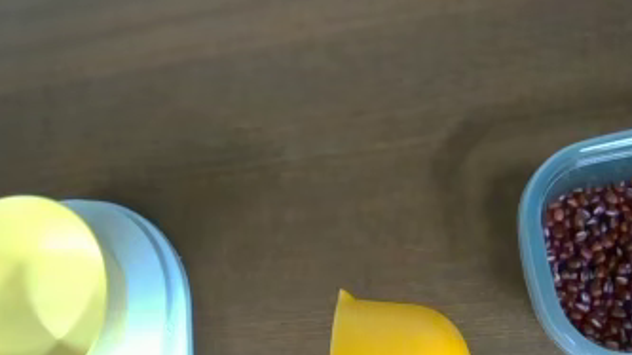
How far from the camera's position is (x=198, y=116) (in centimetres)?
44.3

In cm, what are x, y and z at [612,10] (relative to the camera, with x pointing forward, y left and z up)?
(41.3, -19.8, 11.1)

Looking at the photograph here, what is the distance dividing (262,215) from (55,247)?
12.7cm

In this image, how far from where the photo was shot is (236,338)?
37.6 centimetres

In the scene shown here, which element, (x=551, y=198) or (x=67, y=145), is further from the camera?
(x=67, y=145)

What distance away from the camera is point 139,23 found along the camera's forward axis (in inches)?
19.10

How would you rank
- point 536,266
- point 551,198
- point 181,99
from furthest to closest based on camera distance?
point 181,99
point 551,198
point 536,266

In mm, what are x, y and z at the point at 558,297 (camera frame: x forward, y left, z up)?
(306, -124, -61)

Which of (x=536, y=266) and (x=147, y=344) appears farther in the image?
(x=147, y=344)

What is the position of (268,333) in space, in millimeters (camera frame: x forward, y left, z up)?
(374, 29, -96)

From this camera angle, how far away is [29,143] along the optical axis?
46.3 centimetres

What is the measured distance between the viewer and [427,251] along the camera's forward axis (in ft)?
1.228

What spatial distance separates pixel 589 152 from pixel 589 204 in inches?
1.33

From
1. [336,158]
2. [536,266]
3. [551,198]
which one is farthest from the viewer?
[336,158]

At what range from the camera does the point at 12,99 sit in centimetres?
48.1

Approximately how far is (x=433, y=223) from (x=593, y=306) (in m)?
0.109

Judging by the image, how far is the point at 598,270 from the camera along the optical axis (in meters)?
0.308

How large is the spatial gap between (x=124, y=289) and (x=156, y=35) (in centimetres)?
21.4

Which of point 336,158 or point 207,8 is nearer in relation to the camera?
point 336,158

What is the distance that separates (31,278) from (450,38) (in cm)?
31.2

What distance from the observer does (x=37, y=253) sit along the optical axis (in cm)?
37.4

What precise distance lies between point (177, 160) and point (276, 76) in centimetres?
9.1

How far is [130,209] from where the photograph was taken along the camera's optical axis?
16.76 inches
